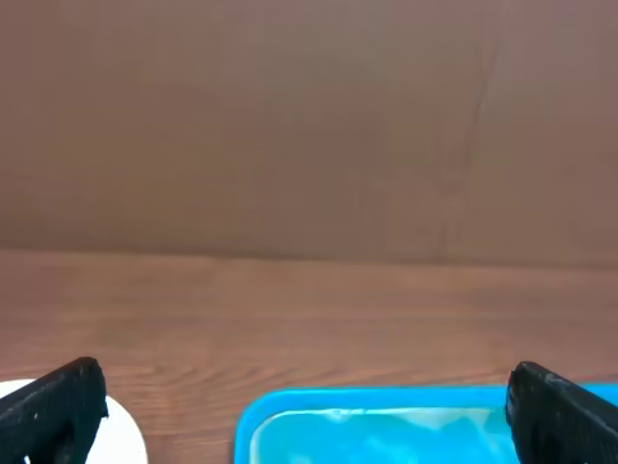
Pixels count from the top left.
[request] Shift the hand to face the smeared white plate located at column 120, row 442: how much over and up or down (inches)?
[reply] It needs 5.1 inches left and 7.3 inches down.
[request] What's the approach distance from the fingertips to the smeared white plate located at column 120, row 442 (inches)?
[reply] 4.9 inches in the pointing direction.
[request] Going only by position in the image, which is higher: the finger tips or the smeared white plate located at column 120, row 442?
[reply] The finger tips are higher in the image.
